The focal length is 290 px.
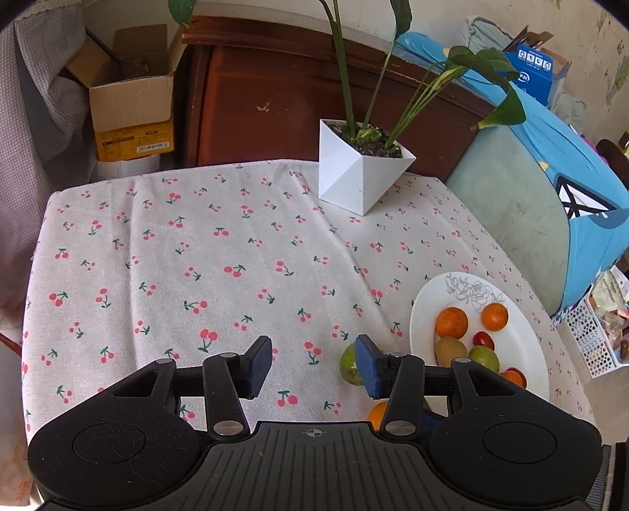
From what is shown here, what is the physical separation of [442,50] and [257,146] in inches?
19.58

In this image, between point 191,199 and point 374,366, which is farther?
point 191,199

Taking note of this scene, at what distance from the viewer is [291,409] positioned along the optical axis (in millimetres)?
182

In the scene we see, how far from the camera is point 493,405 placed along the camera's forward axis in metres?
0.062

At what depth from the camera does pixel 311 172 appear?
0.363 m

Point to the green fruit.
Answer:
[349, 368]

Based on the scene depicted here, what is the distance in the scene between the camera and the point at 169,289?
20.6cm

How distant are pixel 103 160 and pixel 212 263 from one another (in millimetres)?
319

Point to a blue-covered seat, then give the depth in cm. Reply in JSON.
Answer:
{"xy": [550, 189], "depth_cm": 33.9}

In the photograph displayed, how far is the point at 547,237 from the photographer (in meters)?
0.361

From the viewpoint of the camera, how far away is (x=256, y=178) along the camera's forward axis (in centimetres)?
32.5

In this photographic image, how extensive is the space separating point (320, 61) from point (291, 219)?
173 millimetres

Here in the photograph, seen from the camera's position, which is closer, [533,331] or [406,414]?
[406,414]

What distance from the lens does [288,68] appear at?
0.801 feet

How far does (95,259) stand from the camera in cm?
19.4

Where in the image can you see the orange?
(376, 415)

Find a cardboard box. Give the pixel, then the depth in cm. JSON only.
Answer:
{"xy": [132, 106], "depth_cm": 29.8}

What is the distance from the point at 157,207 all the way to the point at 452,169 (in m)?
0.493

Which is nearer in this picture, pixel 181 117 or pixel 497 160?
pixel 181 117

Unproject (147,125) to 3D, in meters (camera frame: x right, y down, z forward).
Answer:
(-0.251, -0.217, 0.346)

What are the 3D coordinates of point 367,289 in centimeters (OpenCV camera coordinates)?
(4.7, 1.6, 26.7)
